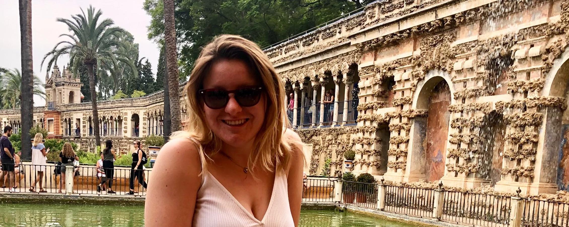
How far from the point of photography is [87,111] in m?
58.6

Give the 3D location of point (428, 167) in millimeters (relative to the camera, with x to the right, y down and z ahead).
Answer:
(4913, 1824, 16219)

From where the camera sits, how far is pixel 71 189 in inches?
555

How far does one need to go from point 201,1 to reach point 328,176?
2218cm

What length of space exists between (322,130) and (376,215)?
10313 millimetres

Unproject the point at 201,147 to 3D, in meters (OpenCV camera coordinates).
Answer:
(-0.31, 0.13, 1.77)

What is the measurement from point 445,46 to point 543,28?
351 centimetres

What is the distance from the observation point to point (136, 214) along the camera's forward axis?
1274cm

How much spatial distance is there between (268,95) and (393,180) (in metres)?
15.5

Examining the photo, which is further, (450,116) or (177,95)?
(177,95)

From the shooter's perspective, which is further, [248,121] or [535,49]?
[535,49]

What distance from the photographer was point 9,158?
13.9 metres

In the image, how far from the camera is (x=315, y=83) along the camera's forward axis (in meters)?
24.7

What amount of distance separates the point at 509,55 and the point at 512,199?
14.1 feet

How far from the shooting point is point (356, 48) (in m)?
20.2

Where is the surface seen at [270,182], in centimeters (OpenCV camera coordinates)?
(-6, 30, 205)

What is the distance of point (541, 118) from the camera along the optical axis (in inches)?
454

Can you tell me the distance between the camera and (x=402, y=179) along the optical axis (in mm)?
16484

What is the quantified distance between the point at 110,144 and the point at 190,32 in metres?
27.6

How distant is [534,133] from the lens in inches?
457

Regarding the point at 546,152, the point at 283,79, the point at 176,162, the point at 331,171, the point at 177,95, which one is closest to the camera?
the point at 176,162

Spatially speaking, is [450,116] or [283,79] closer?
[450,116]

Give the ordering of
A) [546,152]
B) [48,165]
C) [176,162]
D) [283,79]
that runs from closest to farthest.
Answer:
[176,162], [546,152], [48,165], [283,79]
